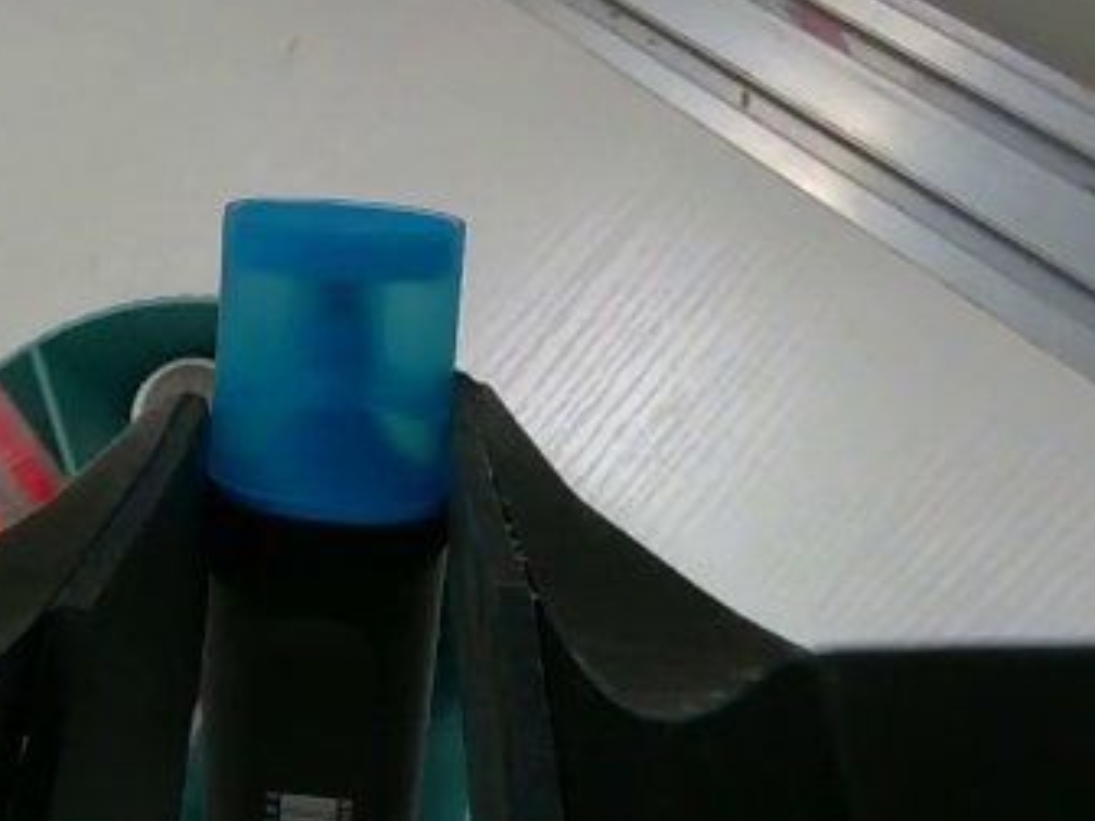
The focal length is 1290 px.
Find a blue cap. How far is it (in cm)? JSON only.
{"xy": [340, 291], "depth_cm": 12.8}
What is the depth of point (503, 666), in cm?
7.5
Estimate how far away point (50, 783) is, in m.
0.067
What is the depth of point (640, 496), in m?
0.319
